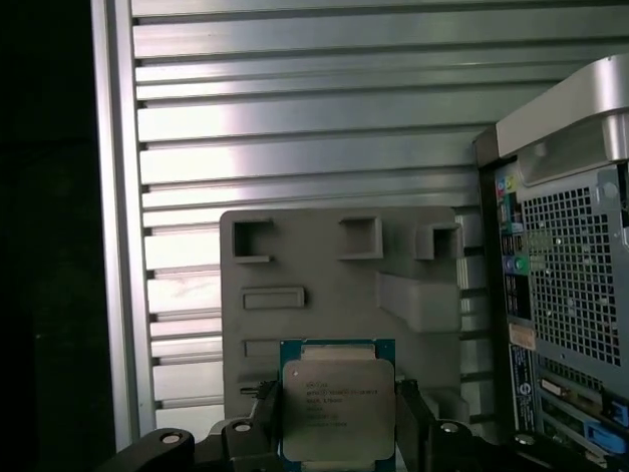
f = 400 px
[request] The fixture at x=334, y=266 vs the cpu at x=336, y=406: how much deeper into the scene is the first?
[reply] 21.7 centimeters
[request] Work out how far pixel x=347, y=192 is from the camera's viewpoint.
[reply] 37.6 centimeters
[request] How far would I have to move to get from the fixture at x=334, y=266 to the cpu at x=336, y=406 in a straight line?
[reply] 22.1 centimeters
[request] Is pixel x=48, y=344 at a shallower depth than pixel x=481, y=188? True or false?
[reply] false
[request] Is it the case that pixel x=269, y=154 lies farther from the camera than pixel x=39, y=260? True or false?
[reply] false
[request] the depth at pixel x=594, y=267?
[reply] 25.2 centimeters
[request] What is the true 3D distance from pixel x=39, y=260 to pixel x=48, y=344?
[reply] 25.0 centimeters
[request] Could you estimate how far pixel x=466, y=315 is from the camera?
[reply] 37.6 centimeters
